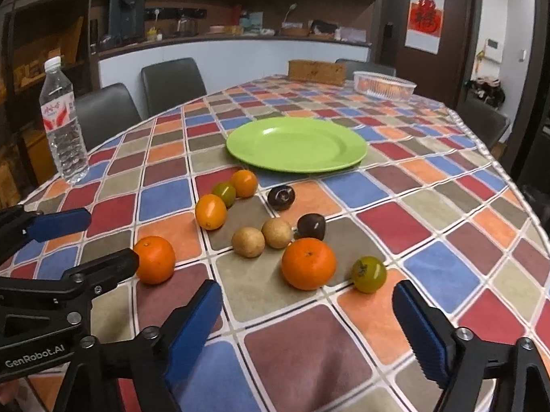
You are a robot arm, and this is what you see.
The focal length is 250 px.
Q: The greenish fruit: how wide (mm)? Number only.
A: 28
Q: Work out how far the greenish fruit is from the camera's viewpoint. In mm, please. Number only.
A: 179
